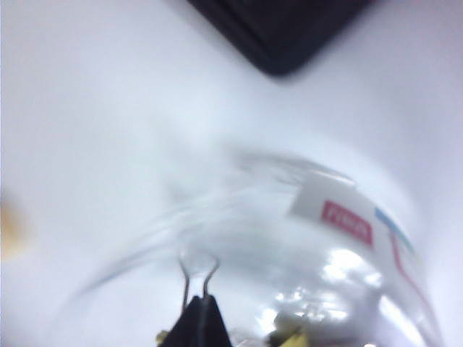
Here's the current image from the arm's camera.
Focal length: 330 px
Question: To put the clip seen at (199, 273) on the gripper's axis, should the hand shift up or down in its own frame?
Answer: down

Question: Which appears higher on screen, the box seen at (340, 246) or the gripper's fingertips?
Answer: the box seen at (340, 246)

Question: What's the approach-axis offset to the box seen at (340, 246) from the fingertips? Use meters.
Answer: approx. 0.028 m

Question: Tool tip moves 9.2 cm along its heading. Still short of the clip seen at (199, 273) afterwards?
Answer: no

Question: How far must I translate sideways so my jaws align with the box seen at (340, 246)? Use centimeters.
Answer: right 4.6 cm

